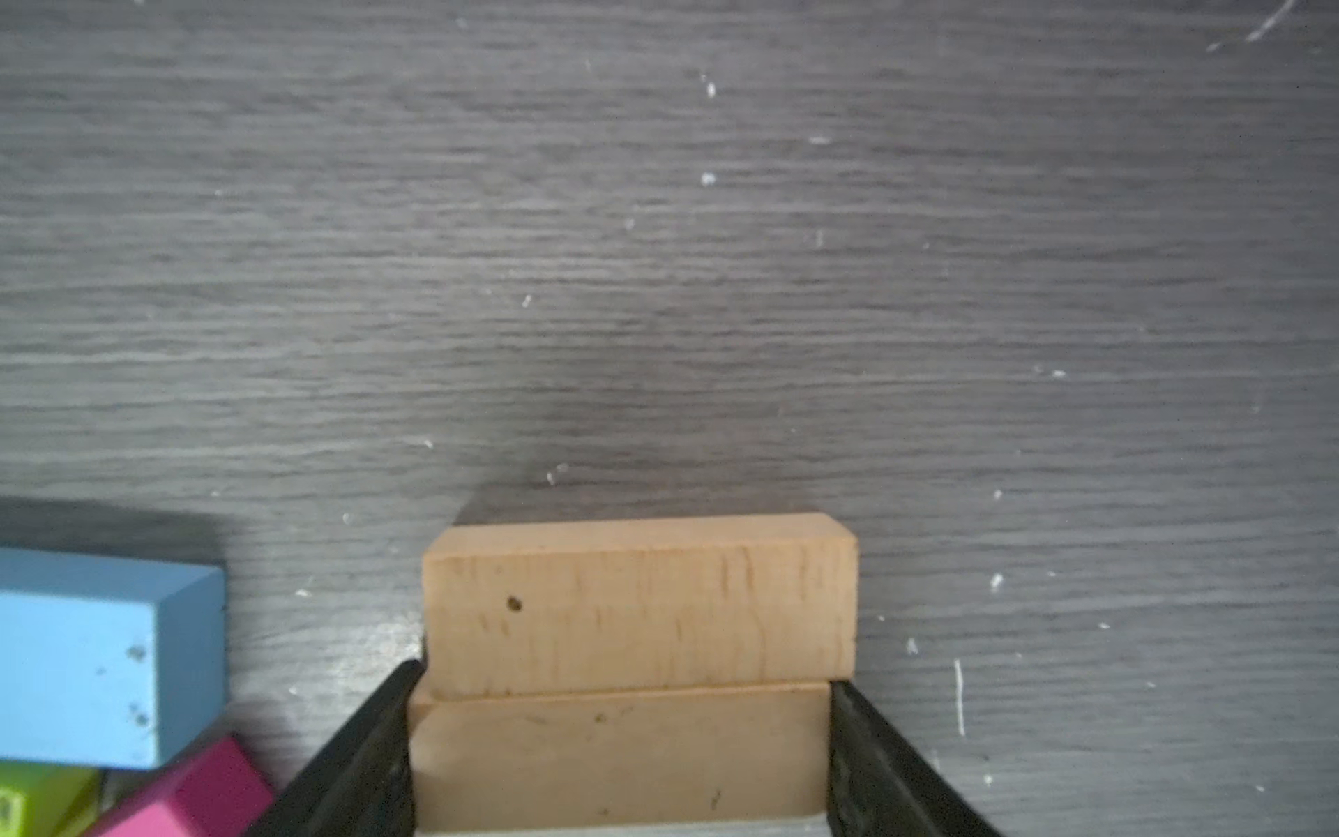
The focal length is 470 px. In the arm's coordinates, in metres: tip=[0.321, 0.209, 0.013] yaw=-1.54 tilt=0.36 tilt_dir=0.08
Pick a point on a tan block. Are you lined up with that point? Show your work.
Tan block: at (685, 754)
Where the gripper would land: (640, 688)
Offset right in the image ≈ 0.007 m
Offset up in the image ≈ 0.004 m
Image right, in the arm's axes = (cos(yaw), sin(yaw)) = (cos(-1.54), sin(-1.54)) = (0.031, -1.000)
Image up, in the arm's axes = (-sin(yaw), cos(yaw)) = (1.000, 0.031)
Move = offset right × image right + offset up × image up = 0.007 × (0.031, -1.000) + 0.004 × (1.000, 0.031) = (0.004, -0.007) m
Target = tip + move = (0.321, 0.209) + (0.004, -0.007) = (0.325, 0.202) m
Distance to move = √(0.004² + (-0.007)²) = 0.008 m
Lined up (within 0.02 m)? 0.008 < 0.02, so yes
